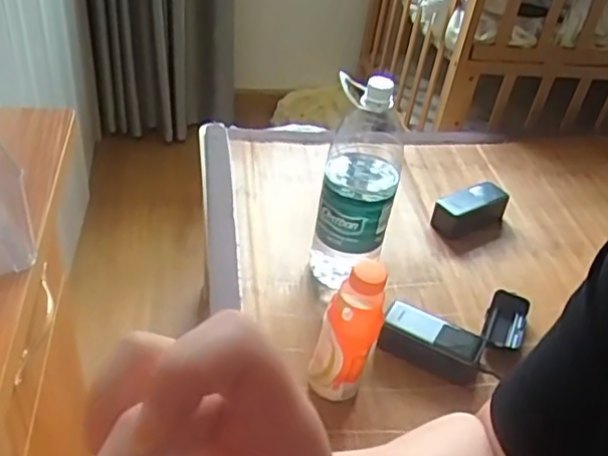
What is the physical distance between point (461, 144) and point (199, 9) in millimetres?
959

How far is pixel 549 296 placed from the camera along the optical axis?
0.96m

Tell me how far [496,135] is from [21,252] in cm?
112.8

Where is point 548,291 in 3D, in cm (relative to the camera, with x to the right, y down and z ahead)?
(35.8, 9.4, 96.5)

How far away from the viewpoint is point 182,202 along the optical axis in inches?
71.76

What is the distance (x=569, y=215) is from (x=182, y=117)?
1.26m

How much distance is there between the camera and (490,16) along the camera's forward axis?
1.32m

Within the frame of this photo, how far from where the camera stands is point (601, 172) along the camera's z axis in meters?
1.24

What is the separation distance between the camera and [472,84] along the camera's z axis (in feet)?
4.76

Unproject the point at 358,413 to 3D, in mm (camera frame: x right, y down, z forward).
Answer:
(67, 230, 802)

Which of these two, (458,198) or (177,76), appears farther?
(177,76)

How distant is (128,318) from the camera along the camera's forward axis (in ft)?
4.85

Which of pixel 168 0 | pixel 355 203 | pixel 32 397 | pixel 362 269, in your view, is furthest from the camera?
pixel 168 0

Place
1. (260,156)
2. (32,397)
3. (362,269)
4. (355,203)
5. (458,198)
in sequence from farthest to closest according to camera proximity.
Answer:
(260,156)
(458,198)
(355,203)
(362,269)
(32,397)

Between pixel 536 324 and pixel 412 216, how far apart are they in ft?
0.99

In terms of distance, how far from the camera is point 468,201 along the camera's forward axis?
108.3 centimetres

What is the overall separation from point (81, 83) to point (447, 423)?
1.60m

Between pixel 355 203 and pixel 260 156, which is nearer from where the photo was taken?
pixel 355 203

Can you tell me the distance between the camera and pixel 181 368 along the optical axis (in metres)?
0.18

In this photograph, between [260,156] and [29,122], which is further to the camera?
[260,156]

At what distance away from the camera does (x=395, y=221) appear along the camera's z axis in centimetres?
114.7

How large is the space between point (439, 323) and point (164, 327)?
2.819ft

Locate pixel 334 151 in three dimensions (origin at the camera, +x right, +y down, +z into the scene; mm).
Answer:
(41, -105, 883)
